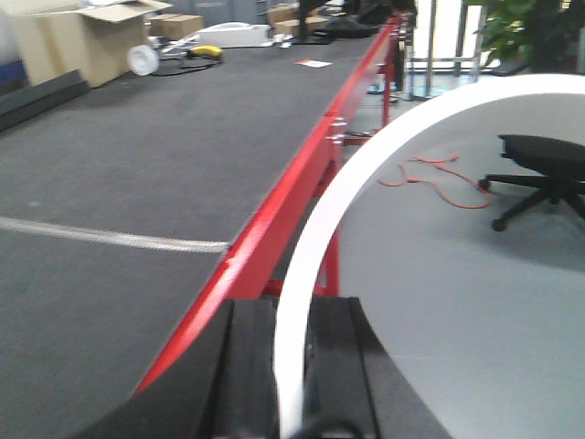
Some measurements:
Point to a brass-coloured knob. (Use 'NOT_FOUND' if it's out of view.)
NOT_FOUND

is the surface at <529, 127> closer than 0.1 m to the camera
No.

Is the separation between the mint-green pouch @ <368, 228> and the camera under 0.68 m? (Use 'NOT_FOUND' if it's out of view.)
NOT_FOUND

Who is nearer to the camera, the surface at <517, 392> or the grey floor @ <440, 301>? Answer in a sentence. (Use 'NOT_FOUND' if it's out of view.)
Out of the surface at <517, 392> and the grey floor @ <440, 301>, closest to the camera is the surface at <517, 392>.

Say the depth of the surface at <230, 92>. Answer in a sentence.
The distance between the lens and the surface at <230, 92> is 1.52 m.

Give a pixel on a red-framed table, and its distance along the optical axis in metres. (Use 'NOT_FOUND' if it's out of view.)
<274, 219>, 0.81 m

